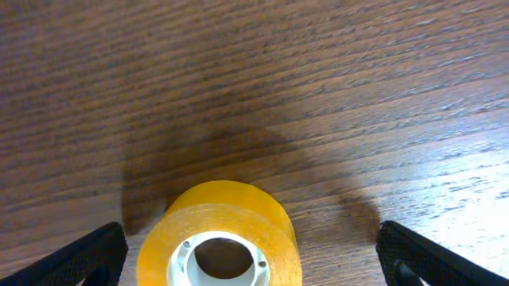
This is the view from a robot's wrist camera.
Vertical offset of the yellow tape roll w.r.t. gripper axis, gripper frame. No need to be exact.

To bring the jaws onto the yellow tape roll vertically in the wrist view, the gripper should travel 2 cm up.

